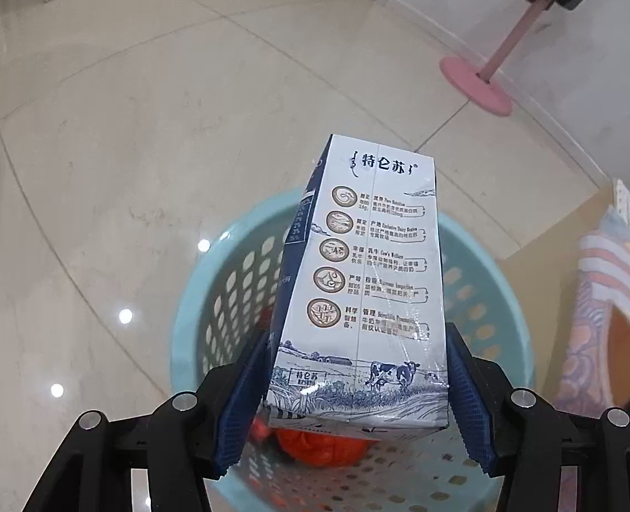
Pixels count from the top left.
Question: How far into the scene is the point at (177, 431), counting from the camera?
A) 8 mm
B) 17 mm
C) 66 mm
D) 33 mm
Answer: C

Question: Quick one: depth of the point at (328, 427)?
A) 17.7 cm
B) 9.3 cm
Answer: B

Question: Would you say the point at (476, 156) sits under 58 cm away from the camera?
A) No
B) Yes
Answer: A

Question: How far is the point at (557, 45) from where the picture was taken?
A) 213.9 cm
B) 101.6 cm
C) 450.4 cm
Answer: B

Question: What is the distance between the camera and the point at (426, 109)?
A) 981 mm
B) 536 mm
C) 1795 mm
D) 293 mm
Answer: A

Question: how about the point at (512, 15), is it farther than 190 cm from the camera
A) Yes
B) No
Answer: B

